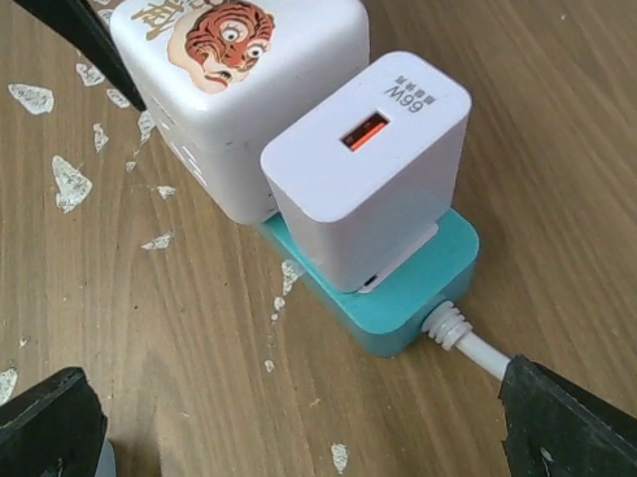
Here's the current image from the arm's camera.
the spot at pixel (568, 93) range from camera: 8.3 inches.
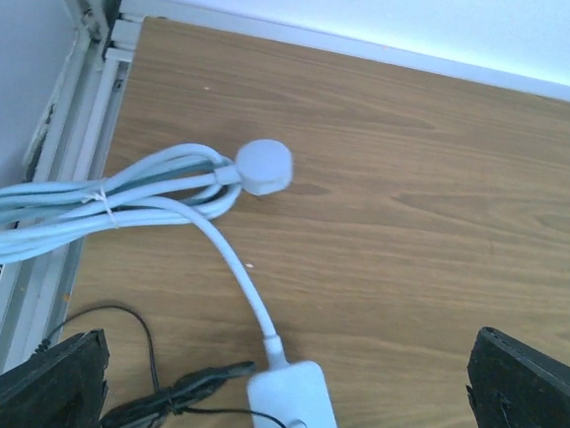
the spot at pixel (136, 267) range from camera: 9.6 inches.
